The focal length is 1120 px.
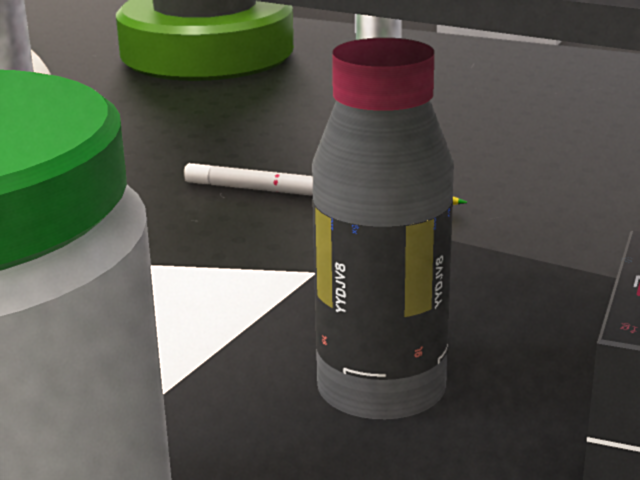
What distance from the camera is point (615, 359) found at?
0.866 ft

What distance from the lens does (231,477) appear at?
0.334 metres

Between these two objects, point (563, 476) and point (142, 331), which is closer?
point (142, 331)

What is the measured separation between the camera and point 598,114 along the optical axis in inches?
25.03

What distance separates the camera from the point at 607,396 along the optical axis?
0.882 ft

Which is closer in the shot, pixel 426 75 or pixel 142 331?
pixel 142 331

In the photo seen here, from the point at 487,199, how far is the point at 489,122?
0.351ft

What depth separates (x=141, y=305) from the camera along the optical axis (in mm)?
194

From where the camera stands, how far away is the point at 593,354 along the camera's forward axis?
0.392m

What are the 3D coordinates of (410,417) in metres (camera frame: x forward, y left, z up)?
(0.360, -0.029, -0.057)

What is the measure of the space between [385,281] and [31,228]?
0.590ft

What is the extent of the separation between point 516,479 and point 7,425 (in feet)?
0.632

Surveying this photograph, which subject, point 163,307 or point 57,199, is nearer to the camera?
point 57,199

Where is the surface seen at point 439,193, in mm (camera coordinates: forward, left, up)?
(332, -35, 14)

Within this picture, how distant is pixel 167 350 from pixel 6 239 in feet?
0.820

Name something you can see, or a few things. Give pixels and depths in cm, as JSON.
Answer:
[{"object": "bottle", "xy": [382, 233], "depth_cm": 33.0}]

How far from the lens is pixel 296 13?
3.823 m

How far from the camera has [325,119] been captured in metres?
0.637
